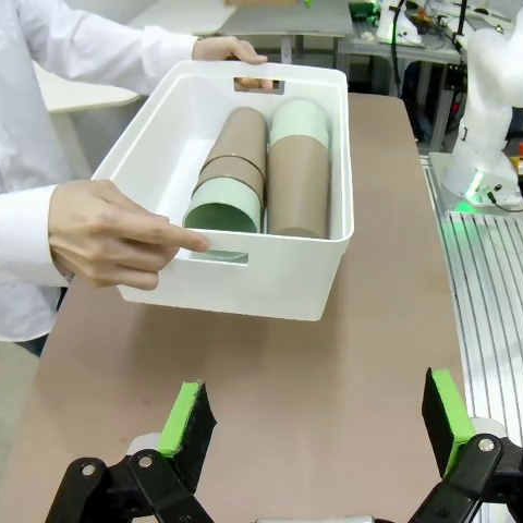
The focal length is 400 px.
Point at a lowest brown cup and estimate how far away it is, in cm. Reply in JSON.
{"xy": [233, 168], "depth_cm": 42.3}
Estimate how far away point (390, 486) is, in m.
0.399
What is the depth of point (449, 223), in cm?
85.8
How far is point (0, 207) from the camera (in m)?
0.278
